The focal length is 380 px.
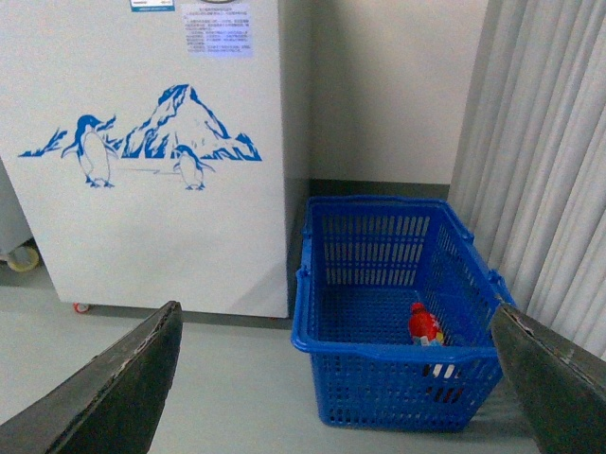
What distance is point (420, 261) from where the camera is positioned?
910 millimetres

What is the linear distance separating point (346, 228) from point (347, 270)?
0.381 feet

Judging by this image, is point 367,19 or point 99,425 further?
point 367,19

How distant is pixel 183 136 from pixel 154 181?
10.4 cm

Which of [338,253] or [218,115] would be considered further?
[338,253]

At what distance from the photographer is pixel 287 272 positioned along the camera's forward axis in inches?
29.46

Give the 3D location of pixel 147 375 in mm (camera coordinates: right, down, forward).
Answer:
(-34, 31, 81)

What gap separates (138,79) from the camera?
0.575 metres

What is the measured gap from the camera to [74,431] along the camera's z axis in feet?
0.200

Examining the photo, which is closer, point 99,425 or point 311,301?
point 99,425

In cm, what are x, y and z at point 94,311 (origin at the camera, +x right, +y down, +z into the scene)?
(-49.8, 19.1, 89.1)

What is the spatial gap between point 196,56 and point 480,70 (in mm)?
645

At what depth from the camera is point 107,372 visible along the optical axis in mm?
72

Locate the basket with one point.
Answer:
[378, 379]

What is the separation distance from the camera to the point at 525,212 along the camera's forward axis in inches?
27.10

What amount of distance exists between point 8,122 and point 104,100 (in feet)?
0.598

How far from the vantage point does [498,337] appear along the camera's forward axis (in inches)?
3.85

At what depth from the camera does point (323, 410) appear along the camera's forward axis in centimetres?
63.7
